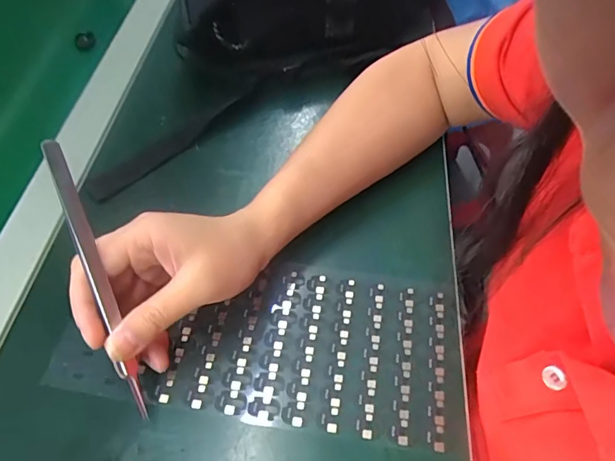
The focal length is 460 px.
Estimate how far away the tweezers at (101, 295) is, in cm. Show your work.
Opposite edges: (48, 139), (143, 419)
True size across the line of sight ≈ 16.2 cm
Size in the image = √((143 − 48)² + (419 − 139)²) = 296 px
Distance from the camera = focal length × true size / size in the image = 460 × 16.2 / 296 = 25.2 cm
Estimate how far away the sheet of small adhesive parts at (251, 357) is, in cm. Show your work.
Opposite edges: (54, 349), (463, 398)
True size across the line of sight ≈ 27.2 cm
Size in the image = √((463 − 54)² + (398 − 349)²) = 412 px
Distance from the camera = focal length × true size / size in the image = 460 × 27.2 / 412 = 30.4 cm
